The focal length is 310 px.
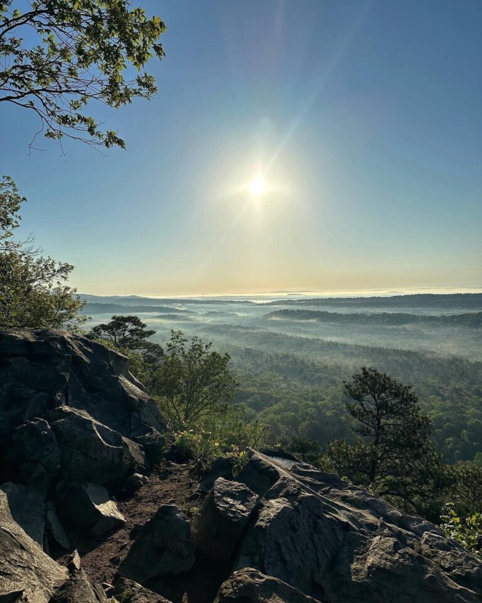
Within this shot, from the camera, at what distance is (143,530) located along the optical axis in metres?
7.64

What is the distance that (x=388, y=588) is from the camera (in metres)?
6.16

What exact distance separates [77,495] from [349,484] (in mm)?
8766

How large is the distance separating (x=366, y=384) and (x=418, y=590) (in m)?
22.3

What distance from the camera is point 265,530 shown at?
23.7ft

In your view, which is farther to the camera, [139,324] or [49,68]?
[139,324]

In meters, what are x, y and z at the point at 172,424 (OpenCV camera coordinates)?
(-5.46, 9.79, 24.45)

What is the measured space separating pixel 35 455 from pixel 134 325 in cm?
3645

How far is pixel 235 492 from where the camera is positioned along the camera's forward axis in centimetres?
866

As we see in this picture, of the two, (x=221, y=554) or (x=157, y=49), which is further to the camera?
(x=157, y=49)

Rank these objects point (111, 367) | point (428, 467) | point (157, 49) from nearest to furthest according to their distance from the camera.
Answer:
point (157, 49) → point (111, 367) → point (428, 467)

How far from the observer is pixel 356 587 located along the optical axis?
6.31 m

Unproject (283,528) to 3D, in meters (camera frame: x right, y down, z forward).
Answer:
(1.03, 5.45, 7.40)

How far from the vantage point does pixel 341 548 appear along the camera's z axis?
7.29 metres

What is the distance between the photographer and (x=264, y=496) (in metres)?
8.48

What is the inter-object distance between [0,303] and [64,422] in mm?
12169

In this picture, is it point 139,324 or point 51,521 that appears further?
point 139,324

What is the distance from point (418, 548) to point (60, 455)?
9886mm

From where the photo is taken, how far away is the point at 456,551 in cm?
740

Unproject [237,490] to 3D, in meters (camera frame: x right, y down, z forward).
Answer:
(-0.10, 5.36, 8.73)

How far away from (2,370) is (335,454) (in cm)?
2463

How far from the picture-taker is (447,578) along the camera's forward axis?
6441 mm

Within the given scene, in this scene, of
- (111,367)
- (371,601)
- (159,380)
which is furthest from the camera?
(159,380)
